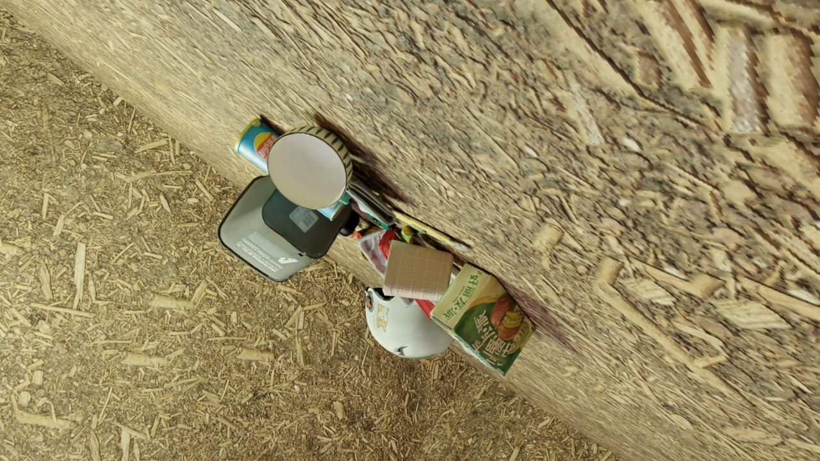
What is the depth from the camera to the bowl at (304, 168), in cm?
81.6
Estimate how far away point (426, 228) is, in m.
0.93
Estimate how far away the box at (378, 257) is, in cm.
117.2
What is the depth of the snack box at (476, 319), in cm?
103.9
